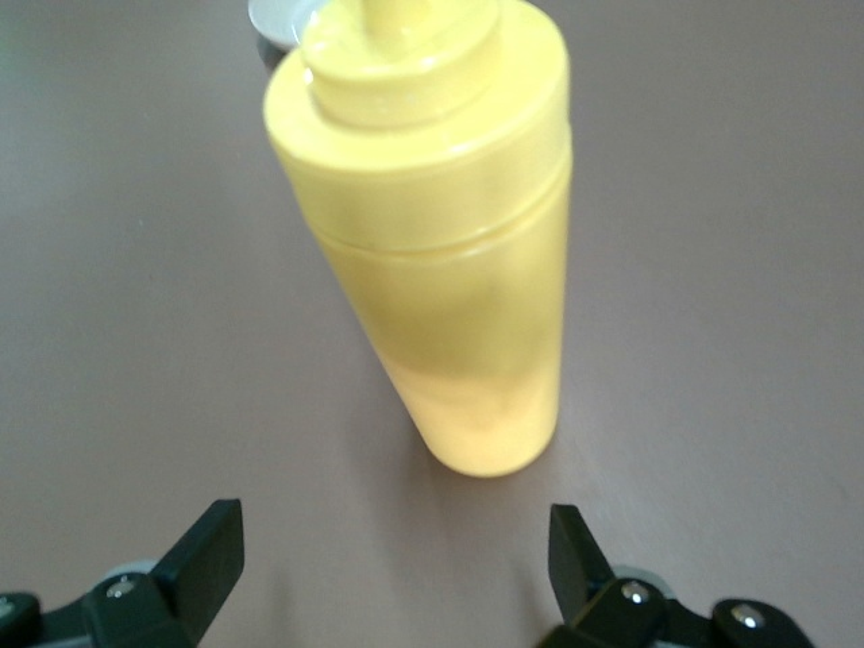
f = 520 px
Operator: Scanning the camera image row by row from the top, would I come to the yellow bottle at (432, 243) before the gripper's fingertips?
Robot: Yes.
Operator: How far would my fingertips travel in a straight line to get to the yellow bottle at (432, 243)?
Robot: Around 3.9 in to the yellow bottle at (432, 243).
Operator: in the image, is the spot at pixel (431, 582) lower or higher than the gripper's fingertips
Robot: In the image, the spot at pixel (431, 582) appears lower than the gripper's fingertips.
